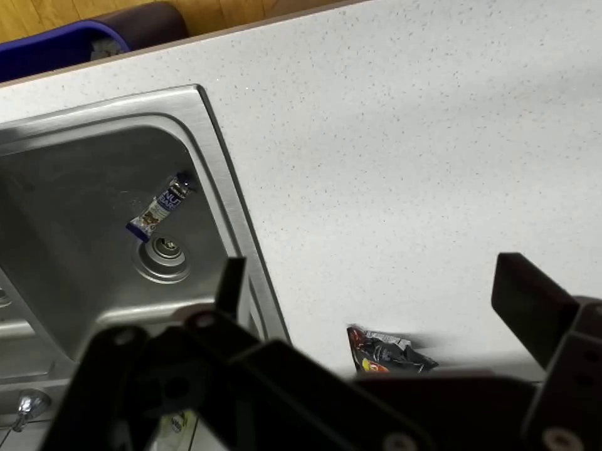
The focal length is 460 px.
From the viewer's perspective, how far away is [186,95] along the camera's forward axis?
0.516m

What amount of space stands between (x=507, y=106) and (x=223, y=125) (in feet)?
1.051

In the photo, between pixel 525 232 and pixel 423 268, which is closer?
pixel 525 232

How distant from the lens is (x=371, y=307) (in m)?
0.691

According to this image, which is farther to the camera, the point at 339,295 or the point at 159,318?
the point at 159,318

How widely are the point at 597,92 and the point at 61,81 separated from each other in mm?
592

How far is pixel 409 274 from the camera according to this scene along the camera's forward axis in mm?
652

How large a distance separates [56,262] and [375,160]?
60.2 centimetres

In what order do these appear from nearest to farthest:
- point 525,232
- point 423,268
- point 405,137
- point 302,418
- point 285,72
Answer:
point 302,418 → point 285,72 → point 405,137 → point 525,232 → point 423,268

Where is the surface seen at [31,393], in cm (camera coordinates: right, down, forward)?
(-51.2, 32.0, 85.7)

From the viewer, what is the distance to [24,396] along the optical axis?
2.815 feet

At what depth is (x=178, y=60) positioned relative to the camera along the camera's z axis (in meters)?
0.497

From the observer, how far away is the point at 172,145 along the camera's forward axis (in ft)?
2.280

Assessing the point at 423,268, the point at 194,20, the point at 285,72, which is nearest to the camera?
the point at 285,72

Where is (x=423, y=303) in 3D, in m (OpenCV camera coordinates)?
(0.180, 0.115, 0.681)

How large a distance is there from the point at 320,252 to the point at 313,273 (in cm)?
3.9

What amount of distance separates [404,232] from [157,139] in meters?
0.390

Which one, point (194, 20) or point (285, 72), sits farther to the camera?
point (194, 20)

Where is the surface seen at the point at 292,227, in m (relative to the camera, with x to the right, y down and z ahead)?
(-0.012, 0.003, 0.617)

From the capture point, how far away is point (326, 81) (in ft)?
1.655

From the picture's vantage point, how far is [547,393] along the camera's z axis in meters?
0.081

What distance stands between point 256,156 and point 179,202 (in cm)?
24.4

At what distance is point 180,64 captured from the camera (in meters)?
0.499
